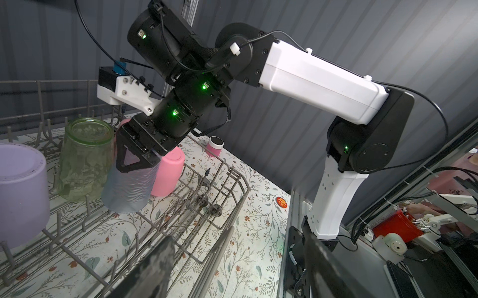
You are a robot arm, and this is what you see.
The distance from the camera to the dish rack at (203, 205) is 484 mm.
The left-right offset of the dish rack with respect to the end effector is 99 mm left.
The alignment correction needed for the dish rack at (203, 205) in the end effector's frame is 99 mm left and 265 mm down.
